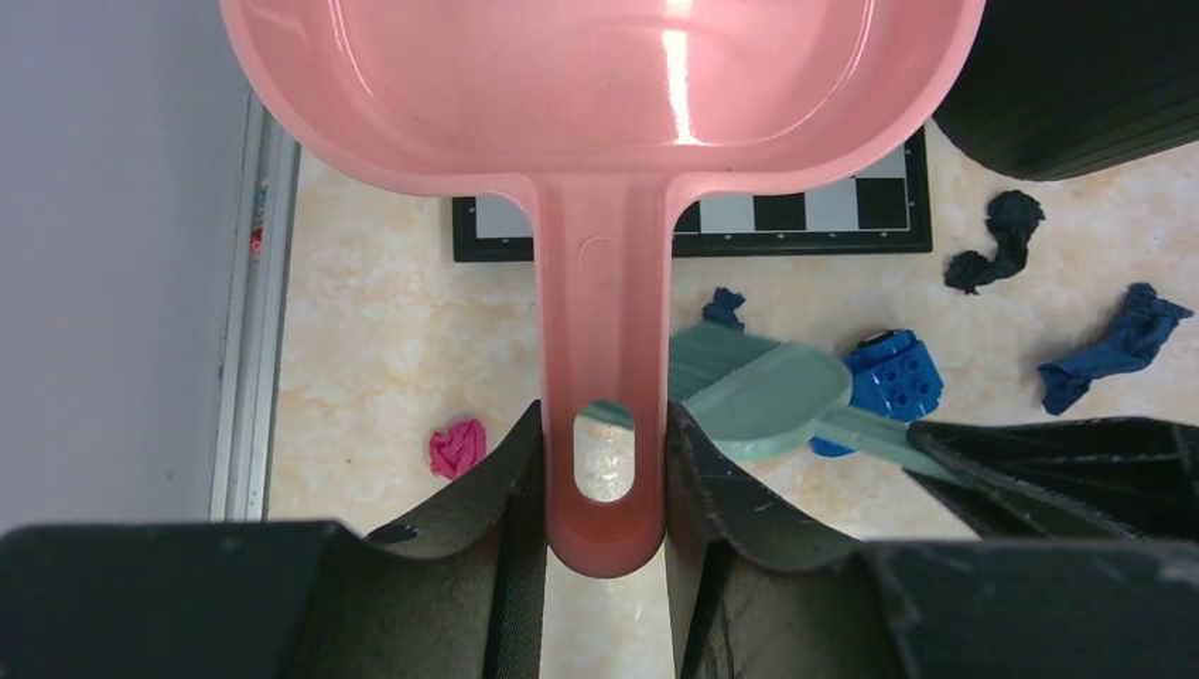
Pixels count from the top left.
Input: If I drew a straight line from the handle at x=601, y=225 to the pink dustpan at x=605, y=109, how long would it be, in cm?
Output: ~3.6 centimetres
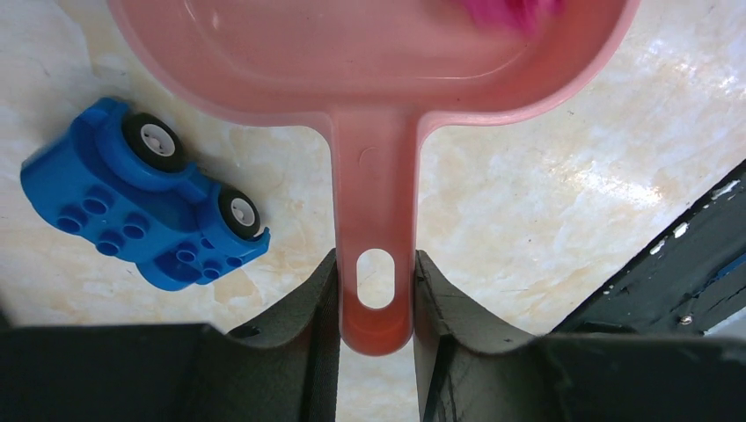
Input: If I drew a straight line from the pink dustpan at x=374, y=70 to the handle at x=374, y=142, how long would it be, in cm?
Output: ~3.2 centimetres
